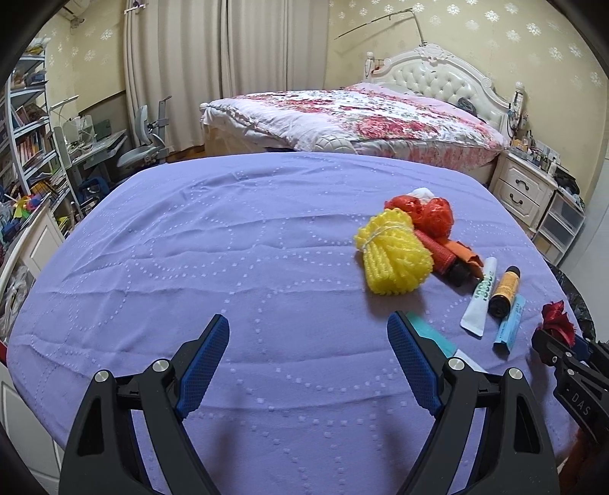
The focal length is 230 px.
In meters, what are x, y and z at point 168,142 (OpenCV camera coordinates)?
(-1.595, -1.293, 2.097)

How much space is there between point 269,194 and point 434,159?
79.4 cm

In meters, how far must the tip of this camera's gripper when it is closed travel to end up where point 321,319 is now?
0.040

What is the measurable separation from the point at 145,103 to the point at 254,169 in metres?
2.536

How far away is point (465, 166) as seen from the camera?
972mm

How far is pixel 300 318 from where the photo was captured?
0.552 feet

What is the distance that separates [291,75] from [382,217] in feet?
10.154

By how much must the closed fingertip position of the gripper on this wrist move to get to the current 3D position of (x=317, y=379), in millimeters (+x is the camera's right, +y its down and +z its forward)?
(7, 44, 5)

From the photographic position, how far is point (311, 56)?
7.285ft

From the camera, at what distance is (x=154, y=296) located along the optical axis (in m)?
0.175

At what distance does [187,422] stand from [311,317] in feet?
0.388

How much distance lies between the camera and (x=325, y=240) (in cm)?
23.1

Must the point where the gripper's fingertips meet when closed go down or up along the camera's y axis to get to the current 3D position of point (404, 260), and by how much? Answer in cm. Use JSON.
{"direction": "up", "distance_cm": 3.2}

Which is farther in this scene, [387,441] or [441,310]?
[441,310]

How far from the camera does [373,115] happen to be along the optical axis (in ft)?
2.465

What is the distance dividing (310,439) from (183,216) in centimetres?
27.3

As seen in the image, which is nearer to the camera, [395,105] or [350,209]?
[350,209]

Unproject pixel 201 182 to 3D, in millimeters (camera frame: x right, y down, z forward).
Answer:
(-163, -113, 321)

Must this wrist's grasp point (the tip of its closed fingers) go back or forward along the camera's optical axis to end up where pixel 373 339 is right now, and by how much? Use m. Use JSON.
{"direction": "forward", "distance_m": 0.025}

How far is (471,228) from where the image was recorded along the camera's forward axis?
25.4 centimetres

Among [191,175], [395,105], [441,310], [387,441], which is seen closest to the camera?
[387,441]

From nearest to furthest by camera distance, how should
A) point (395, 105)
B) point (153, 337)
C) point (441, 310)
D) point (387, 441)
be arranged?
point (387, 441)
point (153, 337)
point (441, 310)
point (395, 105)

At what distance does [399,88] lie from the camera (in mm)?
1828

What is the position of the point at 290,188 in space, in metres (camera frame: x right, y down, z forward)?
(-0.024, -0.092, 0.310)

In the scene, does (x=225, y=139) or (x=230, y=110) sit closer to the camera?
(x=230, y=110)

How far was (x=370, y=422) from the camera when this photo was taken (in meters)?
0.113

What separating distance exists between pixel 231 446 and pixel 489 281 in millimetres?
248
